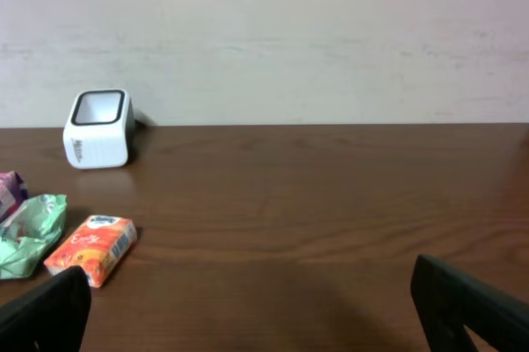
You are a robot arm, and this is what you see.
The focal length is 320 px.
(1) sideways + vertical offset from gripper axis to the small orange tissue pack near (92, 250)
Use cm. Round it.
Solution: left 14 cm, down 12 cm
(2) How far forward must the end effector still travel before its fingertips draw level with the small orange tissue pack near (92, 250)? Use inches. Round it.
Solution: 7 in
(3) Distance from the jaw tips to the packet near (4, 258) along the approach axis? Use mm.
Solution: 150 mm
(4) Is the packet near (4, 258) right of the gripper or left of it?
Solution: left
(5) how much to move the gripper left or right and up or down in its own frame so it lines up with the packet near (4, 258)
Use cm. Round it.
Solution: left 21 cm, down 11 cm
